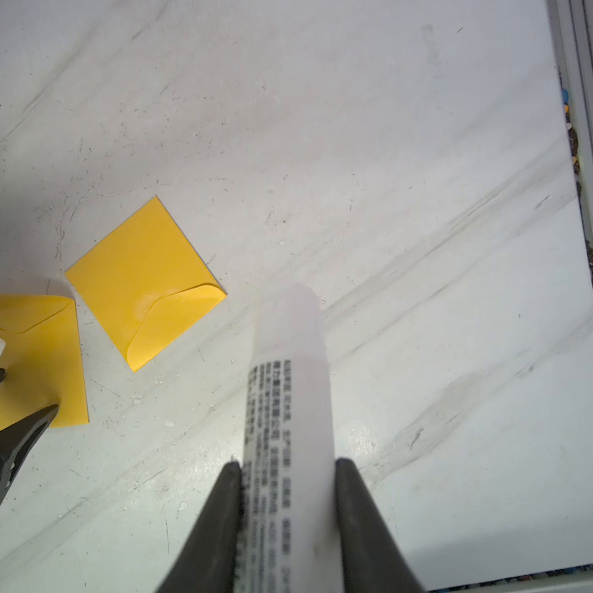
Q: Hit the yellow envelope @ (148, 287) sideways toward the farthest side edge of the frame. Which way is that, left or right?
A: right
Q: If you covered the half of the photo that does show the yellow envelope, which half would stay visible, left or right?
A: right
